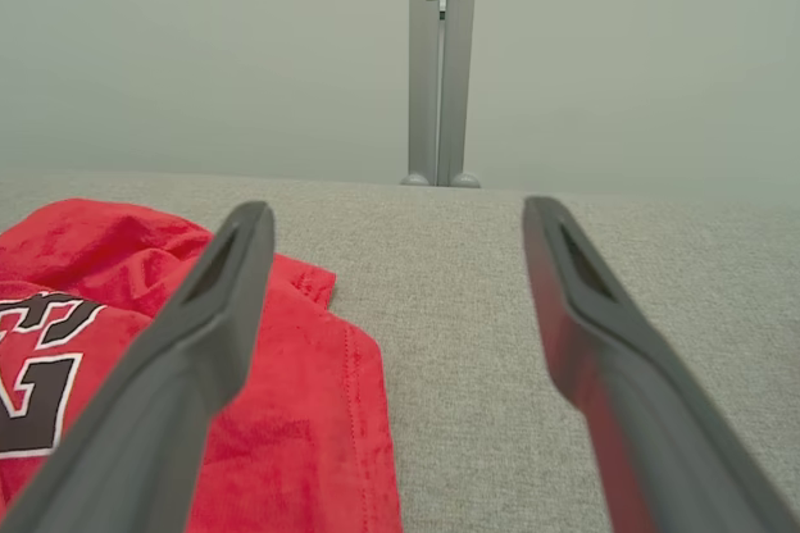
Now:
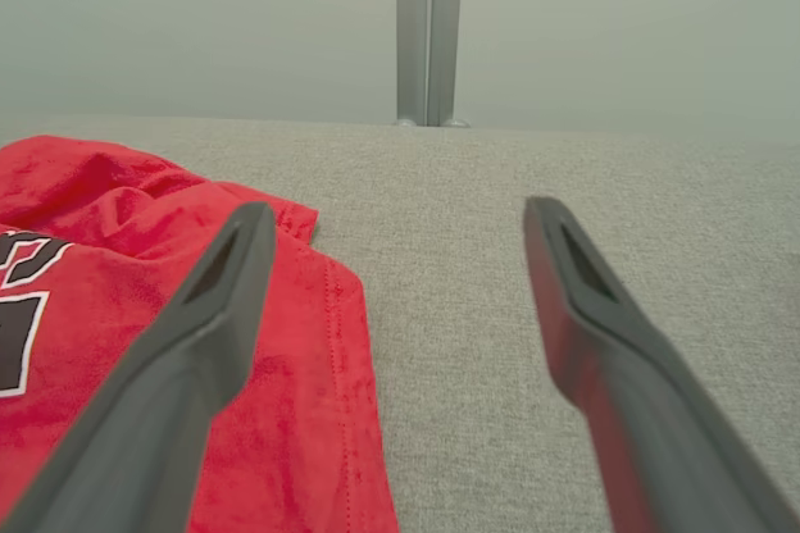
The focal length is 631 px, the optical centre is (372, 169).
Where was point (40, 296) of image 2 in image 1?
[73, 358]
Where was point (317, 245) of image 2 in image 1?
[335, 308]
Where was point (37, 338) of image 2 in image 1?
[71, 399]
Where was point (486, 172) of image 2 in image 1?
[497, 235]
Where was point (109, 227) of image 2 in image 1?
[138, 289]
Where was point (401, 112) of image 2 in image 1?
[413, 170]
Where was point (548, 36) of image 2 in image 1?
[555, 97]
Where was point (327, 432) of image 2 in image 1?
[348, 497]
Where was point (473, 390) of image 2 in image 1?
[487, 455]
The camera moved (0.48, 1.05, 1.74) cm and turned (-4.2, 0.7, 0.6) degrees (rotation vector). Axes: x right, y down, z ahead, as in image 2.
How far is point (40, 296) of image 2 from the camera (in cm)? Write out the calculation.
In image 1: (73, 358)
Lens distortion: small
Corrected for the turn = (73, 358) rotated by (4.2, -0.7, -0.6) degrees = (71, 313)
Shift in x = 71 - 40 = 31 px
Pixels from centre = 71 - 372 = -301 px
Depth = (focal length × move right - pixels from centre × move ahead) / shift = (631 × 0.48 - (-301) × 1.74) / 31 = (302.88 - (-523.74)) / 31 = 826.62 / 31 = 26.7 cm
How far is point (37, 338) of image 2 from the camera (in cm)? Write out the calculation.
In image 1: (71, 399)
Lens distortion: small
Corrected for the turn = (71, 399) rotated by (4.2, -0.7, -0.6) degrees = (71, 352)
Shift in x = 71 - 37 = 34 px
Pixels from centre = 71 - 372 = -301 px
Depth = (focal length × move right - pixels from centre × move ahead) / shift = (631 × 0.48 - (-301) × 1.74) / 34 = (302.88 - (-523.74)) / 34 = 826.62 / 34 = 24.3 cm
